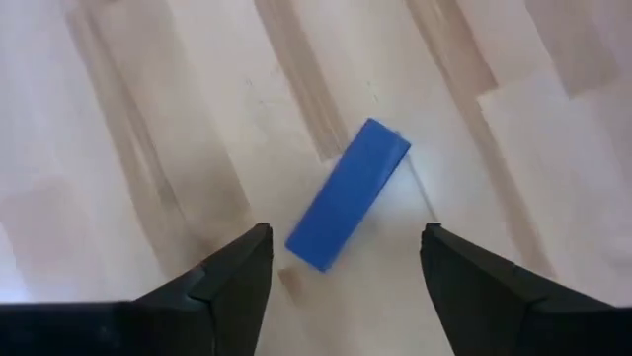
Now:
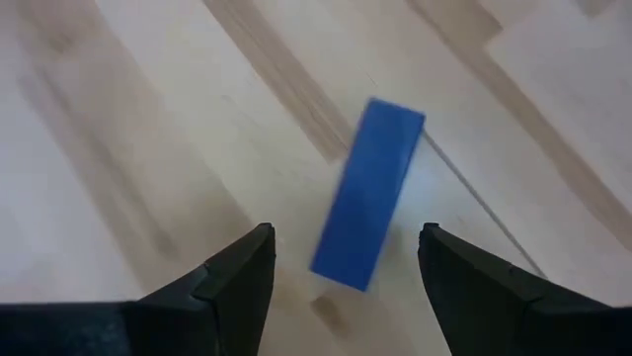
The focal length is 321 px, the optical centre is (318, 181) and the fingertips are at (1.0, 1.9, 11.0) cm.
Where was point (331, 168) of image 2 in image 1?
[322, 165]
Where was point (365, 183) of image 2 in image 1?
[347, 186]
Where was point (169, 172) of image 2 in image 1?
[182, 130]
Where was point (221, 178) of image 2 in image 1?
[226, 147]
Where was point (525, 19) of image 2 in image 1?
[519, 84]
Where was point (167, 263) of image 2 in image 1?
[165, 210]
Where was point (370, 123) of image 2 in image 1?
[363, 138]
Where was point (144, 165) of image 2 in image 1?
[163, 120]
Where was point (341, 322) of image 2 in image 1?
[301, 292]
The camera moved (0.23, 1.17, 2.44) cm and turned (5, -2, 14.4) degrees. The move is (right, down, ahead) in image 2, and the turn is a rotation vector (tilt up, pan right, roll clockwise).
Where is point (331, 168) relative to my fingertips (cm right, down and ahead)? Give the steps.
In image 1: (322, 165)
Lens distortion: small
Without the rotation = (322, 165) rotated by (-5, 2, -14.4) degrees = (332, 191)
Parallax in y = 191 - 168 = 23 px
Pixels from centre = 191 - 181 = 10 px
Depth = (focal length * move down - pixels from centre * move ahead) / parallax = (321 * 1.17 - 10 * 2.44) / 23 = (375.57 - 24.4) / 23 = 351.17 / 23 = 15.3 cm
Right of the camera = (x - centre x) * depth / focal length = (331 - 318) * 15.3 / 321 = 0.6 cm
Down from the camera = (y - centre y) * depth / focal length = (168 - 181) * 15.3 / 321 = -0.6 cm
Offset = (right, down, depth) - fingertips = (0.6, -0.6, 15.3) - (1.0, 1.9, 11.0) = (-0.4, -2.5, 4.3) cm
Would the fingertips close on that exact spot? no
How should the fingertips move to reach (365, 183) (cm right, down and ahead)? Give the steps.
In image 1: (347, 186)
Lens distortion: small
Without the rotation = (347, 186) rotated by (-5, 2, -14.4) degrees = (362, 205)
Parallax in y = 205 - 183 = 22 px
Pixels from centre = 205 - 181 = 24 px
Depth = (focal length * move down - pixels from centre * move ahead) / parallax = (321 * 1.17 - 24 * 2.44) / 22 = (375.57 - 58.56) / 22 = 317.01 / 22 = 14.4 cm
Right of the camera = (x - centre x) * depth / focal length = (365 - 318) * 14.4 / 321 = 2.1 cm
Down from the camera = (y - centre y) * depth / focal length = (183 - 181) * 14.4 / 321 = 0.1 cm
Offset = (right, down, depth) - fingertips = (2.1, 0.1, 14.4) - (1.0, 1.9, 11.0) = (1.1, -1.8, 3.4) cm
Would the fingertips close on that exact spot? no
